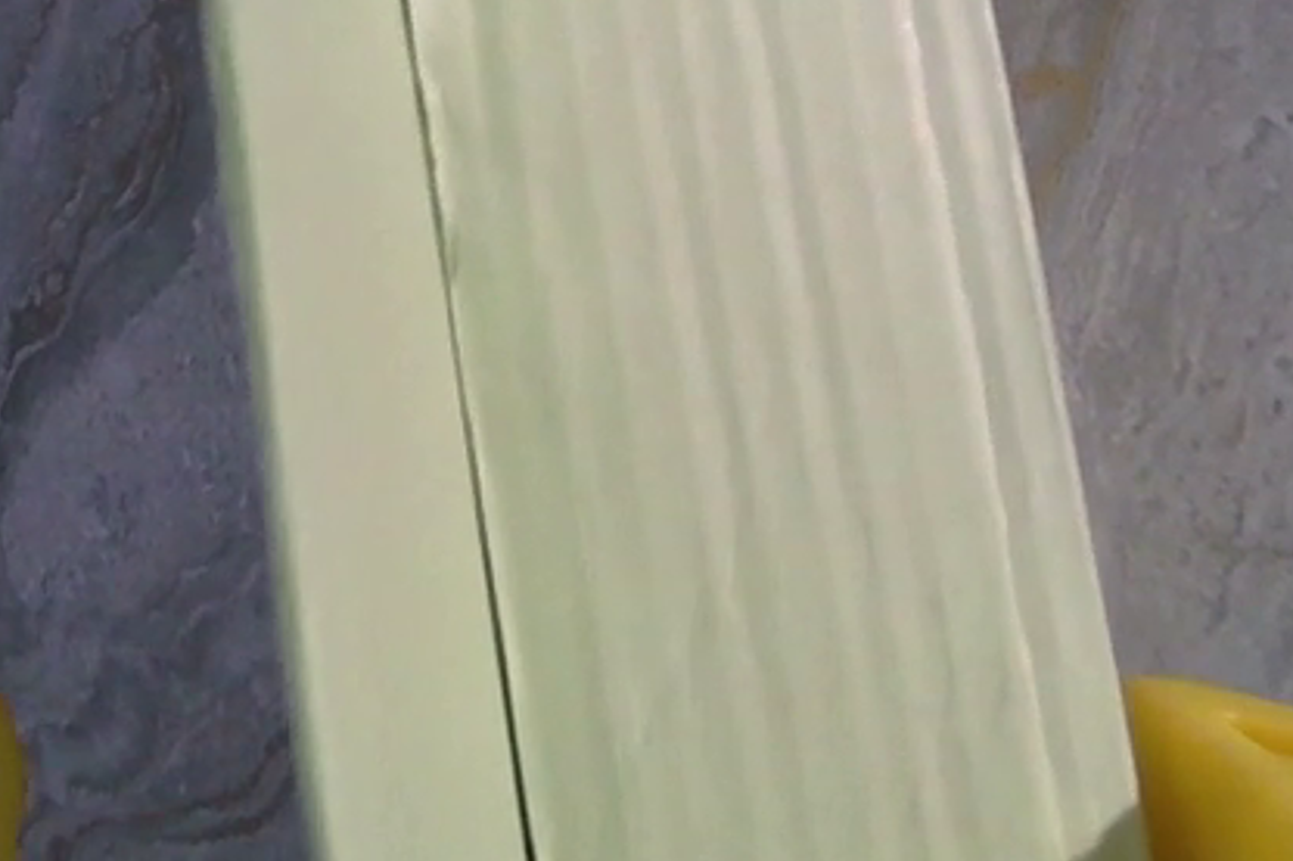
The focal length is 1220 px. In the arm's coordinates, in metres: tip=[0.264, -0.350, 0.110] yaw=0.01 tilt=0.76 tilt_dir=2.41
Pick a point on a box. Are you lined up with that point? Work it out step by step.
Box: pixel (731, 331)
Spot straight below the gripper: (924, 570)
Error right in the picture ≈ 0.020 m, after correcting for the viewing angle (in raw pixels, the point is left of the landing spot)
Error up in the picture ≈ 0.032 m
Picture right, in the arm's axes = (cos(yaw), sin(yaw)) = (cos(0.01), sin(0.01)) = (1.000, 0.010)
Picture up, in the arm's axes = (-sin(yaw), cos(yaw)) = (-0.010, 1.000)
Move = error right · picture right + error up · picture up = 0.020 · (1.000, 0.010) + 0.032 · (-0.010, 1.000) = (0.020, 0.032) m
Goal = tip + move = (0.264, -0.350) + (0.020, 0.032) = (0.284, -0.318) m
Length of the move = √(0.020² + 0.032²) = 0.038 m
Lined up (within 0.02 m)? 0.038 ≥ 0.02, so no
